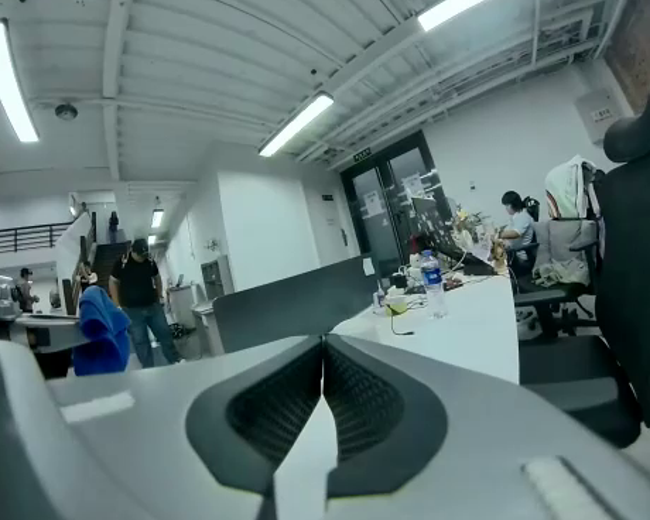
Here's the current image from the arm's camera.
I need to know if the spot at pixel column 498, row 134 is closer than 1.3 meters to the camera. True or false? False
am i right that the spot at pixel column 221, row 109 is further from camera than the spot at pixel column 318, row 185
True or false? False
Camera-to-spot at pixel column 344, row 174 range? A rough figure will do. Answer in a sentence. The spot at pixel column 344, row 174 is at a depth of 4.2 meters.
